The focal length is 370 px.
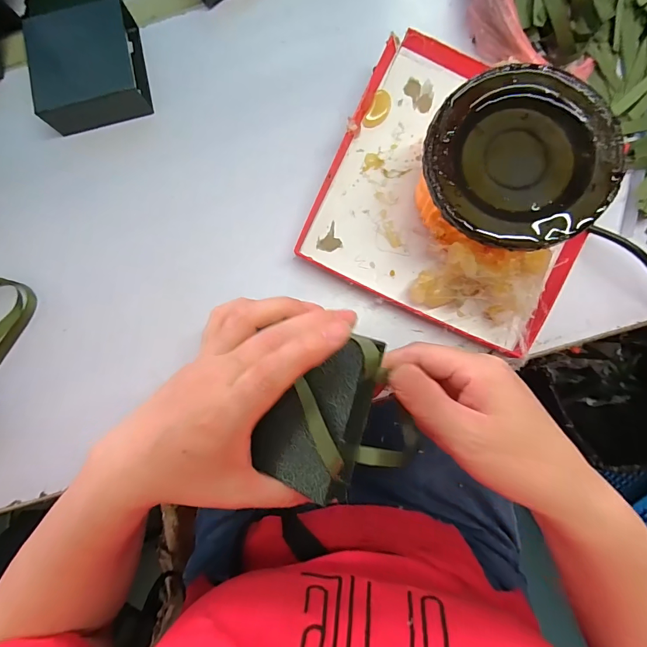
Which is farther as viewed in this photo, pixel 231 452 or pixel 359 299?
pixel 359 299

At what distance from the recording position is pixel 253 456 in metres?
0.225

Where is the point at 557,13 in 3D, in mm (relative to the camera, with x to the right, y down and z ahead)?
(187, -251, 296)

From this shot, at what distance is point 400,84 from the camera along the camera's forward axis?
303mm

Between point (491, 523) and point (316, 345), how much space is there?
0.328 meters

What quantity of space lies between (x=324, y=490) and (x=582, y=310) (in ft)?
0.808

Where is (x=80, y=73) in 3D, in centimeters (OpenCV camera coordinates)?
(-20.7, -21.3, 29.1)

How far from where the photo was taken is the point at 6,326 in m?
0.296

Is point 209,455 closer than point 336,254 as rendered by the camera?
Yes

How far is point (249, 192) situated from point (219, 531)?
0.400m

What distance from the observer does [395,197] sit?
0.312 metres

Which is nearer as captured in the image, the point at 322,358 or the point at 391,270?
the point at 322,358

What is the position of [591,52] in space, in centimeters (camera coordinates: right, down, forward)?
(22.7, -23.2, 31.7)

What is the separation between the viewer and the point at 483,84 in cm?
23.4

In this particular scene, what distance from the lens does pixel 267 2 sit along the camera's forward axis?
34.1 cm

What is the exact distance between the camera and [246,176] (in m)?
0.453

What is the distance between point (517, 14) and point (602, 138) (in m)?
0.145

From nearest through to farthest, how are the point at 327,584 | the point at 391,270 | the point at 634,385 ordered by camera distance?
the point at 327,584 → the point at 391,270 → the point at 634,385

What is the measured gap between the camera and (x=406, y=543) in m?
0.344

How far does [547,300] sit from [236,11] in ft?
1.262

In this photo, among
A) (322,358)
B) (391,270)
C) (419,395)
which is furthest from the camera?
(391,270)

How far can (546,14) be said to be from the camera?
296mm

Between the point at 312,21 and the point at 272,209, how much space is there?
0.205 meters
